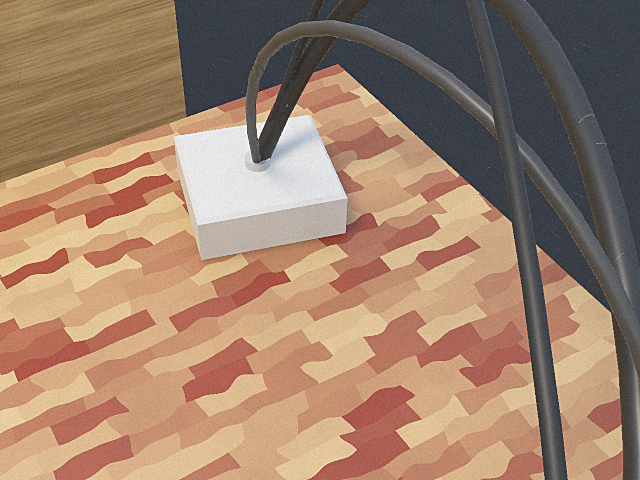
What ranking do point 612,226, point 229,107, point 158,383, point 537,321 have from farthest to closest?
point 229,107, point 158,383, point 612,226, point 537,321

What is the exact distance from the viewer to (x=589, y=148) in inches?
11.30

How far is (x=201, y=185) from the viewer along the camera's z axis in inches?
19.05

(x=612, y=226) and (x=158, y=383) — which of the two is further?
(x=158, y=383)

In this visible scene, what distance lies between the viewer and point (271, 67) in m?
2.09

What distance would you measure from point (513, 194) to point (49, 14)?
2.308ft

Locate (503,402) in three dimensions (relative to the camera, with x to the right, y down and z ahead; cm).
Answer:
(8.5, 7.5, 42.7)

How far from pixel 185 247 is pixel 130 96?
458mm

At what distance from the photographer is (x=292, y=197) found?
47.9 cm

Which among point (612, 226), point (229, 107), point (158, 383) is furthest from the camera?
point (229, 107)

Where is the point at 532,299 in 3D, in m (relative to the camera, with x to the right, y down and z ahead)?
(0.041, 0.011, 0.177)

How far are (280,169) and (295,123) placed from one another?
0.04 m

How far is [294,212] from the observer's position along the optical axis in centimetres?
47.9

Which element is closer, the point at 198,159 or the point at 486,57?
the point at 486,57

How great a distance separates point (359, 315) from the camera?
1.517ft

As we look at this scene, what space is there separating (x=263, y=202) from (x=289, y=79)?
6.4cm

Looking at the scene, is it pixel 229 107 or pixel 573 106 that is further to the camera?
pixel 229 107

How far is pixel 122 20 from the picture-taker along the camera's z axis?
0.85 metres

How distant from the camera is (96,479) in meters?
0.40

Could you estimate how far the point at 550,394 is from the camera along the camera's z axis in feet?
0.56

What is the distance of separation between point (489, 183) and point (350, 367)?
143.1 centimetres

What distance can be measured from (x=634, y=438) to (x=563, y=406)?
0.596 ft

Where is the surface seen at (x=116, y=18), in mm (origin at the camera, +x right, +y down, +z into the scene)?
(-187, -204, 848)
